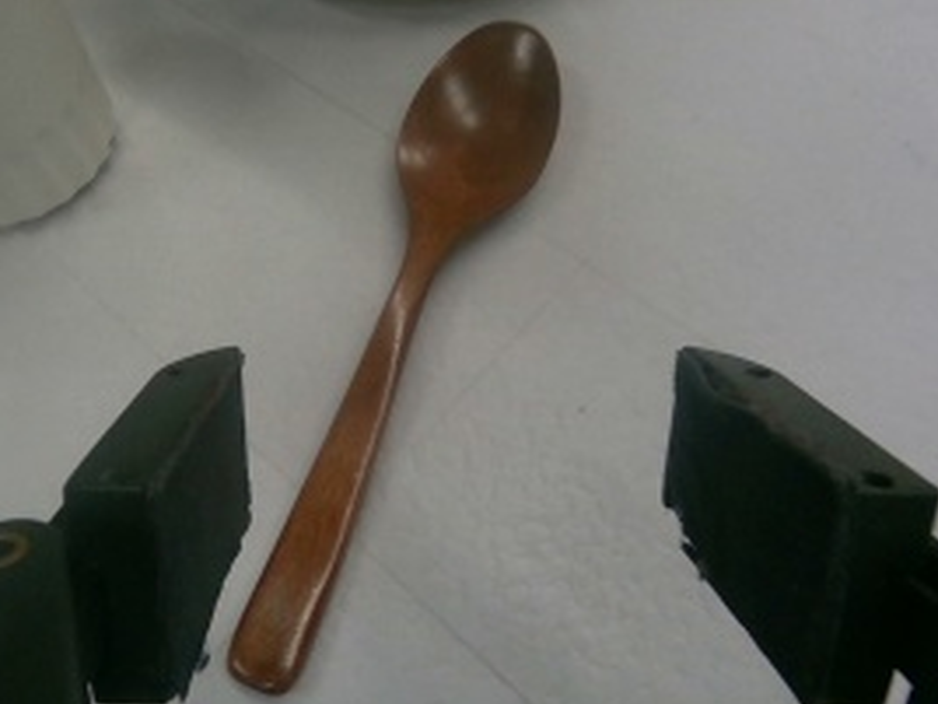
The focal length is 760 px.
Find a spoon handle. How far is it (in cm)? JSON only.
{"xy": [274, 628], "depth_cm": 15.8}
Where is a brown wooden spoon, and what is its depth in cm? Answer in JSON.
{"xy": [477, 138], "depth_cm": 20.3}
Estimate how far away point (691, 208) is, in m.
0.20
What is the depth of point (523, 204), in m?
0.21
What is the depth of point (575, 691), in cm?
15.4
